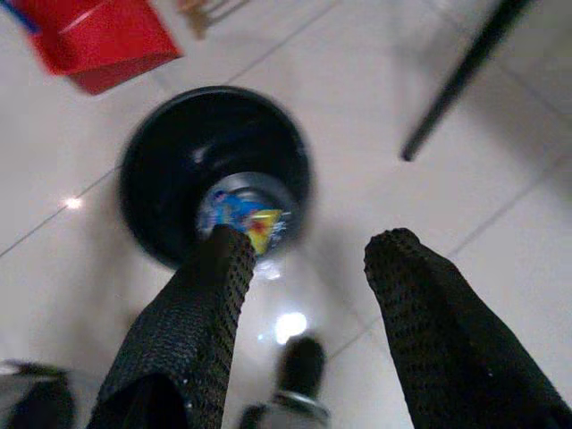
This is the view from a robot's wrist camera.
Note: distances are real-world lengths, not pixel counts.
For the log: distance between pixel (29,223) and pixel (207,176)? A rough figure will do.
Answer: 37 centimetres.
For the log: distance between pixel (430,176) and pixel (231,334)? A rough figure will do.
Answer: 66 centimetres.
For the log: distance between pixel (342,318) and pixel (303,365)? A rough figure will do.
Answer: 10 centimetres.
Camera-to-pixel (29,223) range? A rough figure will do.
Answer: 71 centimetres.
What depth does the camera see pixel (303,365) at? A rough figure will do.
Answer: 63 centimetres.
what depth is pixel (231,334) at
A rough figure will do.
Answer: 8 centimetres.
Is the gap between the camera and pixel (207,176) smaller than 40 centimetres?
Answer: No.
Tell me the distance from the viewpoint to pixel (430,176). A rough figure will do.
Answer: 67 centimetres.
